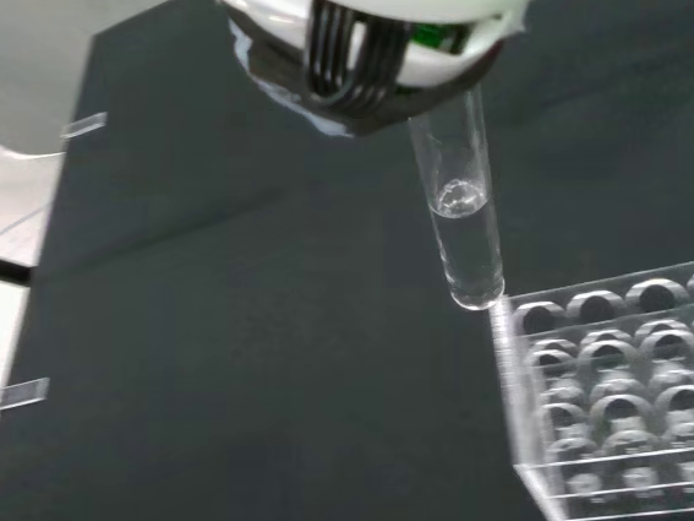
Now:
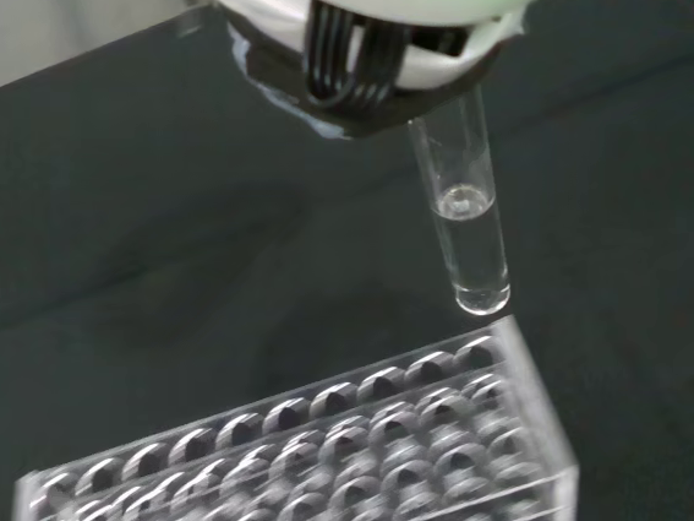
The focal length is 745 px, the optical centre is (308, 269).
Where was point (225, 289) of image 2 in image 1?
[659, 129]
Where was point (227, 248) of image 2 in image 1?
[655, 82]
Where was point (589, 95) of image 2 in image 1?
out of view
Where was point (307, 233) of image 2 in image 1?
out of view
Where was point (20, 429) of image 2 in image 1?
[417, 266]
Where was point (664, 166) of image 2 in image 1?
out of view
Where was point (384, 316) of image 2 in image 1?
out of view
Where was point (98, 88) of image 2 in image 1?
out of view
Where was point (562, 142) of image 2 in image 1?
out of view
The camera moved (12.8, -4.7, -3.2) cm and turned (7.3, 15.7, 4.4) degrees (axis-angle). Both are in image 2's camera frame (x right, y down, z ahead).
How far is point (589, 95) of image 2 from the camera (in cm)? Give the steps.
Match in image 1: out of view, so can't triangulate
Estimated depth ≈ 53.9 cm
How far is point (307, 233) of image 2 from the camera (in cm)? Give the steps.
Match in image 1: out of view, so can't triangulate
Estimated depth ≈ 52.6 cm
